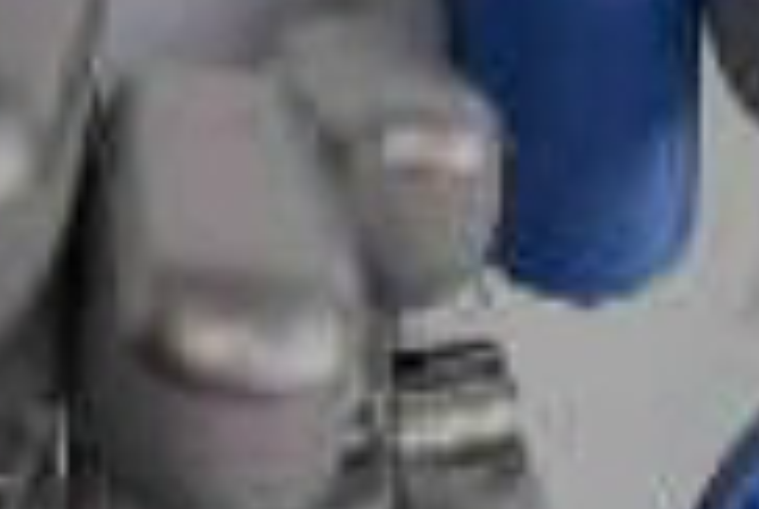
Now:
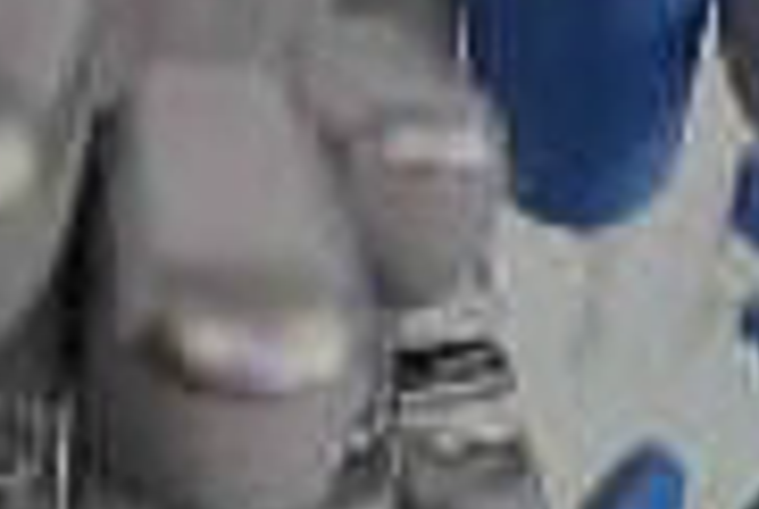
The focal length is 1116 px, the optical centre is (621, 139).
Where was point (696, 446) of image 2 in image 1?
out of view
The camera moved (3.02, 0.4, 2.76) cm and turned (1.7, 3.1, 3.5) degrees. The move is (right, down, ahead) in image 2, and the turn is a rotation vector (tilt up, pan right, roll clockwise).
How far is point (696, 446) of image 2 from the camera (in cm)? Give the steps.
In image 1: out of view, so can't triangulate
Depth ≈ 37.2 cm
